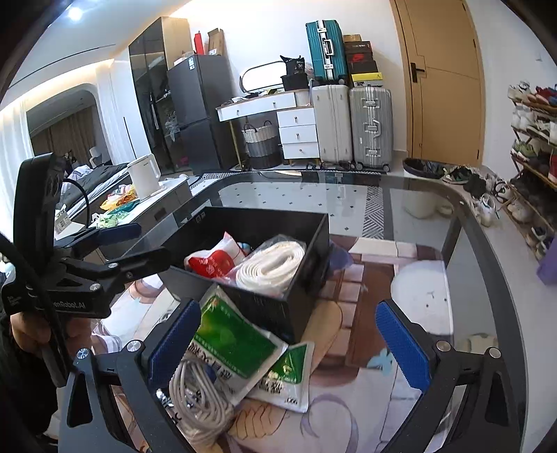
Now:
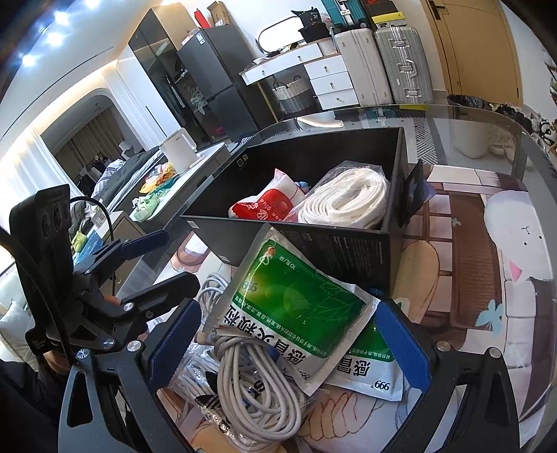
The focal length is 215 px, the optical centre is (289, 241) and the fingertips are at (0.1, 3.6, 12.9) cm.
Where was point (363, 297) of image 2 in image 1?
[275, 342]
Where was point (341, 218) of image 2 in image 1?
[265, 281]
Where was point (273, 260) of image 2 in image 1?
[216, 308]
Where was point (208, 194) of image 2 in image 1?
[170, 242]
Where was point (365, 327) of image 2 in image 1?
[276, 362]
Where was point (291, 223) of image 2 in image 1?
[229, 283]
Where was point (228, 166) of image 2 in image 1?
[187, 222]
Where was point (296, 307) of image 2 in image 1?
[228, 341]
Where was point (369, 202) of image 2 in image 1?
[289, 271]
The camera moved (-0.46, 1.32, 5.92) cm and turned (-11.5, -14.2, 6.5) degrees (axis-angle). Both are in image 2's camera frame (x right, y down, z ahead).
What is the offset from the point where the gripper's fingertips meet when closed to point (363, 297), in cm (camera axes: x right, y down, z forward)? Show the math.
Match in image 1: (275, 342)
Lens distortion: too large to triangulate
Depth ≈ 11.4 cm
Right of the camera ≈ 4.2 cm
Down from the camera ≈ 3.2 cm
From the fingertips = (right, down, depth) − fingertips = (4.2, 3.2, 11.4) − (0.1, 3.6, 12.9) = (4.1, -0.4, -1.5) cm
Is that point where the fingertips would close? maybe
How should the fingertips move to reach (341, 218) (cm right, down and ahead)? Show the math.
Match in image 1: (265, 281)
Lens distortion: small
With the camera's turn undone = (265, 281) rotated by (11.5, 14.2, -6.5) degrees = (321, 237)
Parallax in x = 321 − 341 = -20 px
Pixels from centre = 321 − 289 = 32 px
Depth = (focal length × move right − pixels from centre × move ahead) ÷ parallax = (215 × (-0.46) − 32 × 5.92) ÷ (-20) = (-98.9 − 189.44) ÷ (-20) = -288.34 ÷ (-20) = 14.4 cm
Right of the camera = (x − centre x) × depth ÷ focal length = (341 − 289) × 14.4 ÷ 215 = 3.5 cm
Down from the camera = (y − centre y) × depth ÷ focal length = (218 − 241) × 14.4 ÷ 215 = -1.5 cm
From the fingertips = (right, down, depth) − fingertips = (3.5, -1.5, 14.4) − (0.1, 3.6, 12.9) = (3.4, -5.1, 1.5) cm
Is that point where the fingertips would close? no
